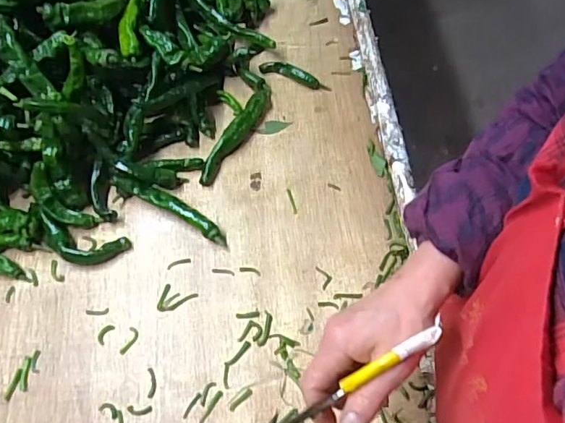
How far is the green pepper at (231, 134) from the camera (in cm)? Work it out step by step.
Opposite edges: (270, 91), (200, 178)
Real size ≈ 14.5 cm
Size in the image = √((270 - 200)² + (178 - 91)²) = 112 px
Focal length ≈ 500 px
Distance = focal length · real size / size in the image = 500 · 14.5 / 112 = 64.7 cm
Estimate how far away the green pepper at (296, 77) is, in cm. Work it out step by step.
Opposite edges: (259, 65), (326, 87)
Real size ≈ 10.0 cm
Size in the image = √((326 - 259)² + (87 - 65)²) = 71 px
Distance = focal length · real size / size in the image = 500 · 10.0 / 71 = 70.4 cm
